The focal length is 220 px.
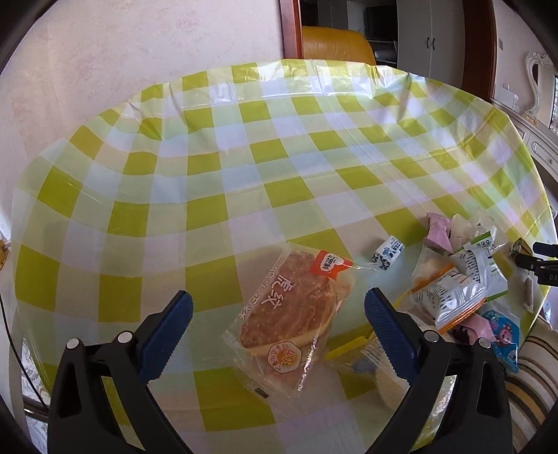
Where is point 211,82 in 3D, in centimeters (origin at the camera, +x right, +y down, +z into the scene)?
(-14.4, -31.4, 35.5)

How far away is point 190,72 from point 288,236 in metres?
0.597

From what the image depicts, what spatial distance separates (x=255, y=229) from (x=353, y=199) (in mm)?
133

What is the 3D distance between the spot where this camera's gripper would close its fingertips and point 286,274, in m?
0.023

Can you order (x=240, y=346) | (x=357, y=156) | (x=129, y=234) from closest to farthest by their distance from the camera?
(x=240, y=346), (x=129, y=234), (x=357, y=156)

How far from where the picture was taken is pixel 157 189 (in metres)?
0.280

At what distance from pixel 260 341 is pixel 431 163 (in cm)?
41.5

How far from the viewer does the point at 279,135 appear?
374mm

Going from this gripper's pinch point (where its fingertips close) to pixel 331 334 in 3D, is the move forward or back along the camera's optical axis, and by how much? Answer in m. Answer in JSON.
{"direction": "forward", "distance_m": 0.030}

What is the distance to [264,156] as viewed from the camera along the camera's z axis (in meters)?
0.347

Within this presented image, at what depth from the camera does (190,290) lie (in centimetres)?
19.7

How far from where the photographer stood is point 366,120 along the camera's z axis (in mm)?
402

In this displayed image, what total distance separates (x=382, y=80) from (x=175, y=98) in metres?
0.520

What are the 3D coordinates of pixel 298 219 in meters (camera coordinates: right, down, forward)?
(0.022, -0.015, 0.252)

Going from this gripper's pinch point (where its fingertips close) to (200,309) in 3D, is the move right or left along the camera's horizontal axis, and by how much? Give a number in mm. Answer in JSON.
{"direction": "left", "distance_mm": 74}

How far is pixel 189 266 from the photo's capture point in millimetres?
216

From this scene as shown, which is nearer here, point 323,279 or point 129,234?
point 323,279

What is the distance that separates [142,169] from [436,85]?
29.00 inches

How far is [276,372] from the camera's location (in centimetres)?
10.8

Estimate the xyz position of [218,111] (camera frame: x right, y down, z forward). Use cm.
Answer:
(-12.2, -24.1, 36.6)

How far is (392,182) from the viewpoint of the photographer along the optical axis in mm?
291

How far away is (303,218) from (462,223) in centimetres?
19.4

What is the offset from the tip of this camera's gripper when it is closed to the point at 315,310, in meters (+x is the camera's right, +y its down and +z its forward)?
(0.023, 0.015, 0.001)

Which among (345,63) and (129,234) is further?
(345,63)

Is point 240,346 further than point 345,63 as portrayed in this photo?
No

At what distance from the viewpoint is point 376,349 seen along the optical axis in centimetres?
12.2

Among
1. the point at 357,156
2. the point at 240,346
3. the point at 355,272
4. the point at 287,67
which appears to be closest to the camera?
the point at 240,346
